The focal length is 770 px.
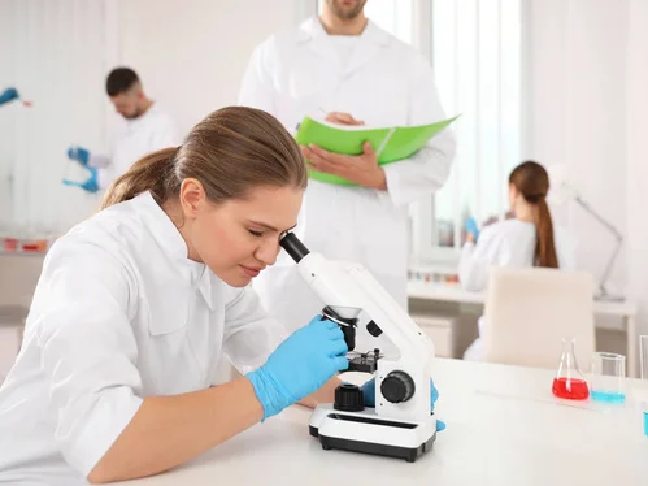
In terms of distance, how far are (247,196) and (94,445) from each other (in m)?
0.41

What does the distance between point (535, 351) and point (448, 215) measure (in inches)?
74.3

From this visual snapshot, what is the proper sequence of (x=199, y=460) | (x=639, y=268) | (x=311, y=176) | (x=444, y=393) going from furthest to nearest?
1. (x=639, y=268)
2. (x=311, y=176)
3. (x=444, y=393)
4. (x=199, y=460)

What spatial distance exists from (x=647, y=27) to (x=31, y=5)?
3.47 metres

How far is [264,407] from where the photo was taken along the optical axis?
40.3 inches

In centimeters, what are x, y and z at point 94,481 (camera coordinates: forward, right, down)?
(91, -27, 28)

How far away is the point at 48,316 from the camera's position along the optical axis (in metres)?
0.95

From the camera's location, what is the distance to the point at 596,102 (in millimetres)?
3389

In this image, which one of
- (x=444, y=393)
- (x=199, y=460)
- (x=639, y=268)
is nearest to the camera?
(x=199, y=460)

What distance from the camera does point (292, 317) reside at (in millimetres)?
2017

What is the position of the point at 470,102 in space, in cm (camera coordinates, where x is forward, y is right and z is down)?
(377, 72, -69)

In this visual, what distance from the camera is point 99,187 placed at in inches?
171

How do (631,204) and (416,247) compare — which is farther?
(416,247)

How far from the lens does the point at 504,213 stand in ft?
12.1

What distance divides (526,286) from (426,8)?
2283mm

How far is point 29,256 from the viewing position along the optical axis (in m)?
4.41

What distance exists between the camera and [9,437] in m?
1.07

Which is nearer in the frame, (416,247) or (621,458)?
(621,458)

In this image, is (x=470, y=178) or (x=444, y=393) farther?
(x=470, y=178)

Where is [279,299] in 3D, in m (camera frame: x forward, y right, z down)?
(2.02, -0.12, 0.15)

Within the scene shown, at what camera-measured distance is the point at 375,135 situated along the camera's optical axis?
1850 mm

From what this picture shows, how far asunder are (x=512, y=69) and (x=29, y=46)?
2.89m

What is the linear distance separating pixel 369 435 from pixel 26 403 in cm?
48
